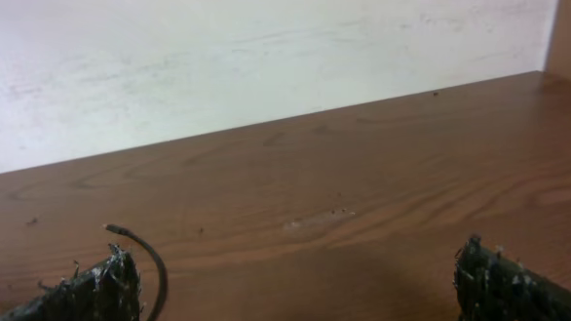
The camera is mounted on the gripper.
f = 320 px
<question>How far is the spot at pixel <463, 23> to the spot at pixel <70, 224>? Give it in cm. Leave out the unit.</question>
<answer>70.1</answer>
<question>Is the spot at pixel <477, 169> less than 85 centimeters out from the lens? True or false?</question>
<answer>True</answer>
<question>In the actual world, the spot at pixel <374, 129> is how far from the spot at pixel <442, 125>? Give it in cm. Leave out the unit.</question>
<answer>10.2</answer>
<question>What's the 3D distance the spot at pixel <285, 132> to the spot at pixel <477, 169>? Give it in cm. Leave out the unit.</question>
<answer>30.1</answer>
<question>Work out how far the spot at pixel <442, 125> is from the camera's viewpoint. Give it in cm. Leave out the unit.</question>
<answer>47.8</answer>
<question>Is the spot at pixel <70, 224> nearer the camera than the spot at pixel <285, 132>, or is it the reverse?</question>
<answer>spot at pixel <70, 224></answer>
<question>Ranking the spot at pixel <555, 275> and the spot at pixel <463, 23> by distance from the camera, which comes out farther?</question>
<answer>spot at pixel <463, 23></answer>
